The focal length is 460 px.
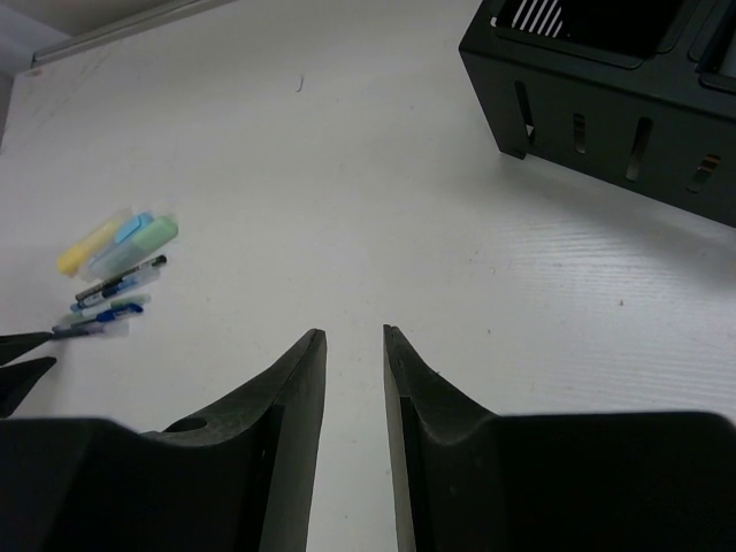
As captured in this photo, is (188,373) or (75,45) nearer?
(188,373)

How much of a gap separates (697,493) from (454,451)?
0.02m

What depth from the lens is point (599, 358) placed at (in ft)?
0.97

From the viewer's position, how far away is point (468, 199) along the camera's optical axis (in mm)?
348

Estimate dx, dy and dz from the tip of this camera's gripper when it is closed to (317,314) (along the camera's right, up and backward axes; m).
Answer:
(-0.039, -0.011, -0.240)

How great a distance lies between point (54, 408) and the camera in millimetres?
520

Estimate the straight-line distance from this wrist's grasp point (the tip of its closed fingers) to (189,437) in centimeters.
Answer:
8.9

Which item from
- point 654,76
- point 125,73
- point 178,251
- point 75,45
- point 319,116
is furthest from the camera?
point 75,45

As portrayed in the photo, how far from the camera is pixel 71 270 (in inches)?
20.95

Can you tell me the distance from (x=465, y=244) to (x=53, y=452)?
1.076 ft

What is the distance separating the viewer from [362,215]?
1.265 ft

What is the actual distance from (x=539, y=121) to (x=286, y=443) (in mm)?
240

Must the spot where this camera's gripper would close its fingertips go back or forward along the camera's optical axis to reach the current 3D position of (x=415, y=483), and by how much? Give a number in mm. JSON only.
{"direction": "back", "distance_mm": 91}

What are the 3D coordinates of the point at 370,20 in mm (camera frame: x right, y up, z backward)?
(1, 237, -413)

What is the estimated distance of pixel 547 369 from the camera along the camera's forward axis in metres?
0.31

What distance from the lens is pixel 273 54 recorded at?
1.504 ft

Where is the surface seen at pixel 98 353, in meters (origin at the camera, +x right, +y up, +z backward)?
(-0.303, -0.083, -0.502)

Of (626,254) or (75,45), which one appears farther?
(75,45)

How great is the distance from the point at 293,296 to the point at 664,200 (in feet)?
0.94

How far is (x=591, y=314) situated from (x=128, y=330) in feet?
1.48

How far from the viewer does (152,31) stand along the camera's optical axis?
1.804 feet

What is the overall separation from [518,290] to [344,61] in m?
0.26

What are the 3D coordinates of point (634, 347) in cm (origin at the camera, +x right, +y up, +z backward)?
(16.8, -4.4, -28.7)

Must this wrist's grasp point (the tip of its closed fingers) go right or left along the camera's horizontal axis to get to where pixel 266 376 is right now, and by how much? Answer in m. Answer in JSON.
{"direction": "left", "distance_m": 0.018}

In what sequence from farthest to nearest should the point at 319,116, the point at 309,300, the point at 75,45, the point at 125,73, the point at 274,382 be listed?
the point at 75,45 → the point at 125,73 → the point at 319,116 → the point at 309,300 → the point at 274,382

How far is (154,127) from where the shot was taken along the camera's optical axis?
20.47 inches

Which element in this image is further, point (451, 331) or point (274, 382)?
point (451, 331)
